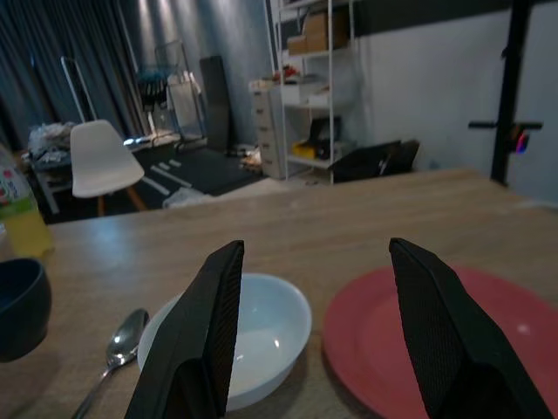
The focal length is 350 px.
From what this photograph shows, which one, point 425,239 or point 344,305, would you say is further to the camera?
point 425,239

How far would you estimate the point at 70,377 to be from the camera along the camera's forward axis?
33.7 centimetres

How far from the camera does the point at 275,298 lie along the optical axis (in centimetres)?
33.7

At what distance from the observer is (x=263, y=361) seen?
0.31 meters

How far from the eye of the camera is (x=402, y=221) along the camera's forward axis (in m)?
0.53

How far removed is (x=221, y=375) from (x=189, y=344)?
1.2 cm

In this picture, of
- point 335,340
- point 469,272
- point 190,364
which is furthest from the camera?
point 469,272

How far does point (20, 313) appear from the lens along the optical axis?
0.28m

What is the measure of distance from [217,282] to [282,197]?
59.9cm

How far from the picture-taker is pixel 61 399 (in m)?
0.32

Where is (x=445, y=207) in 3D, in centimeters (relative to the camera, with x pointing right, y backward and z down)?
(25.9, -55.3, 0.0)

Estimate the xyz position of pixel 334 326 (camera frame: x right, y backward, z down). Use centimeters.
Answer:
(4.9, -32.5, 10.9)

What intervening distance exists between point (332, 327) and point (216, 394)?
0.27 meters

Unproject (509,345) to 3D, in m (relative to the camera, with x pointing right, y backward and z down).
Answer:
(0.044, -0.068, 0.027)

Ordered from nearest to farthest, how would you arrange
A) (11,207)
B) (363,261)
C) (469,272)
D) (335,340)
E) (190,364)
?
1. (190,364)
2. (335,340)
3. (469,272)
4. (363,261)
5. (11,207)

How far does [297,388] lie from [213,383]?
24.8 centimetres

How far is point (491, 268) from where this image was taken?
1.299 feet

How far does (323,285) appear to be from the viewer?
40.7 centimetres

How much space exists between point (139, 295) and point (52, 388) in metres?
0.14

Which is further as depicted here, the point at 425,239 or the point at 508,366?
the point at 425,239

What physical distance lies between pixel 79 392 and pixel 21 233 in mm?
365

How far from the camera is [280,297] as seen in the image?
1.097ft
